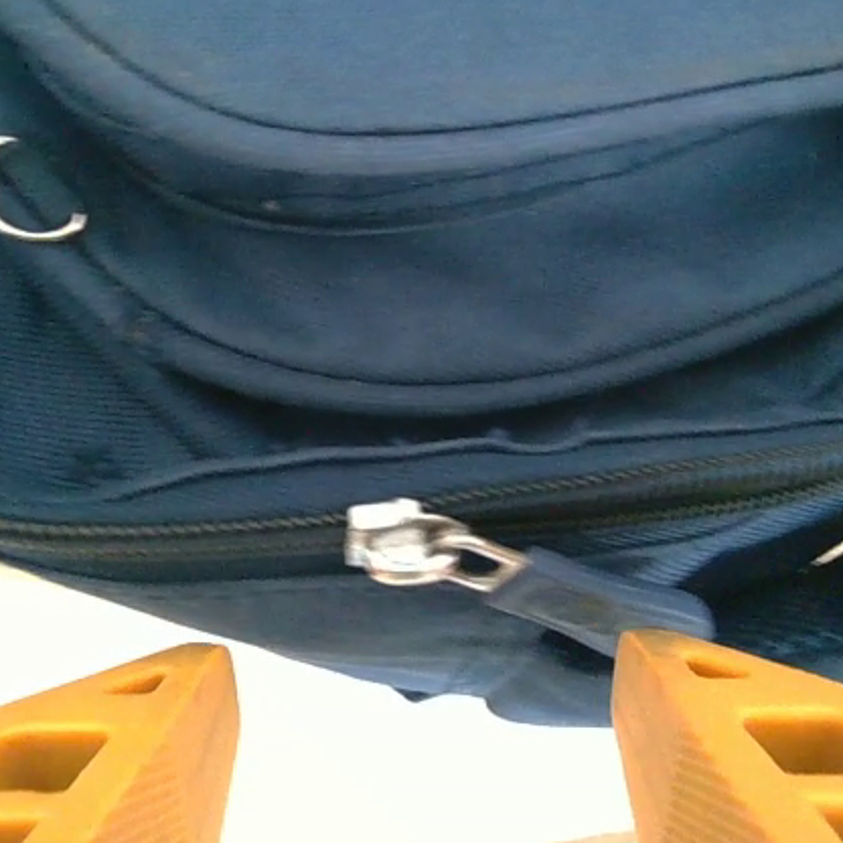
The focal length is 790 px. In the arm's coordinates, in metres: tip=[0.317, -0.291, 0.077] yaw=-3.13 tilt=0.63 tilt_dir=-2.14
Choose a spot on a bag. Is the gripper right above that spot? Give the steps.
Bag: at (209, 230)
Spot straight below the gripper: (388, 648)
Gap right in the picture ≈ -0.023 m
Gap up in the picture ≈ 0.055 m
Picture right, in the arm's axes = (cos(yaw), sin(yaw)) = (cos(-3.13), sin(-3.13)) = (-1.000, -0.012)
Picture up, in the arm's axes = (-sin(yaw), cos(yaw)) = (0.012, -1.000)
Move = gap right × picture right + gap up × picture up = -0.023 × (-1.000, -0.012) + 0.055 × (0.012, -1.000) = (0.024, -0.055) m
Goal = tip + move = (0.317, -0.291) + (0.024, -0.055) = (0.341, -0.346) m
Distance to move = √(0.024² + (-0.055)²) = 0.060 m
Lined up (within 0.02 m)? 0.060 ≥ 0.02, so no
